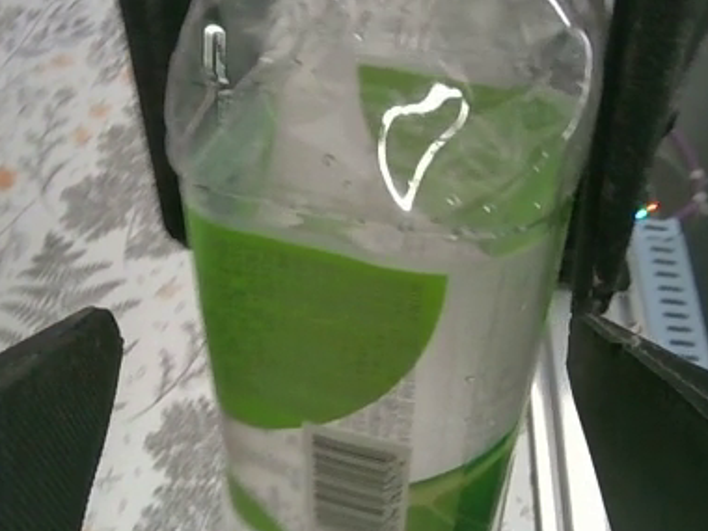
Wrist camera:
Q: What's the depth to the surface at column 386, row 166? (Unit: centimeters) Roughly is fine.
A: 9 cm
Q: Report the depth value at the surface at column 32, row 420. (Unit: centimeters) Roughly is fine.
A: 11 cm
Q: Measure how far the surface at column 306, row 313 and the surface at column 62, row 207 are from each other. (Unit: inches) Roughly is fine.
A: 19 in
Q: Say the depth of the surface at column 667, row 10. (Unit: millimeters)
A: 82 mm
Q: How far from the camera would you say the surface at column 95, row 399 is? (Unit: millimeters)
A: 133 mm
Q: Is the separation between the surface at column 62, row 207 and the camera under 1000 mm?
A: yes
